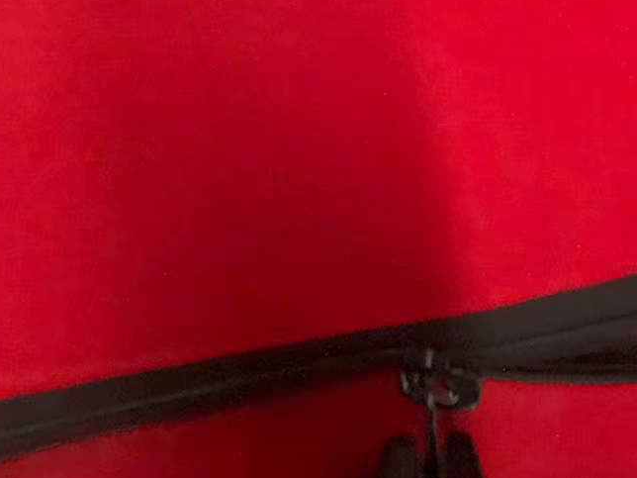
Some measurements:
From the viewpoint of this photo, the surface at <141, 75> is 101 millimeters away.
From the viewpoint of this photo, the surface at <565, 121> is 98 millimeters away.
From the viewpoint of this photo, the surface at <5, 85> is 99 millimeters away.
From the viewpoint of this photo, the surface at <11, 181> is 101 millimeters away.
From the viewpoint of this photo, the surface at <626, 13> is 93 millimeters away.
From the viewpoint of this photo, the surface at <15, 152> is 100 millimeters away.
In the real scene, the surface at <11, 181> and the surface at <565, 121> are separated by 80 millimeters, point to point.
